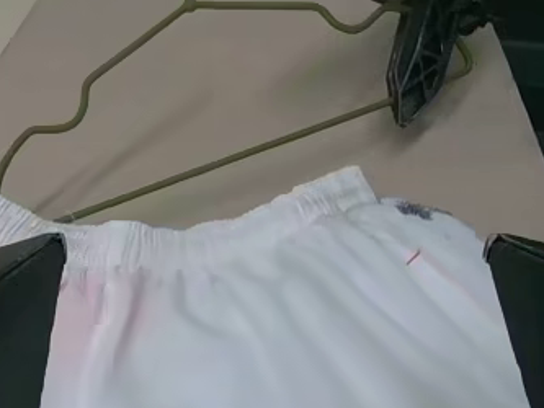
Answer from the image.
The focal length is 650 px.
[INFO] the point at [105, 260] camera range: 12.4 inches
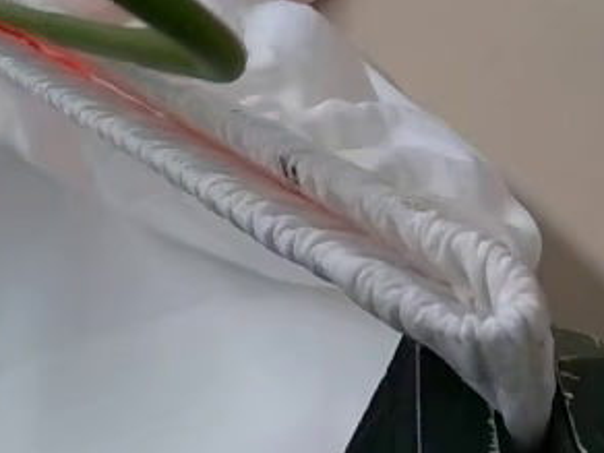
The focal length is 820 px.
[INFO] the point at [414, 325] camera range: 2.7 inches
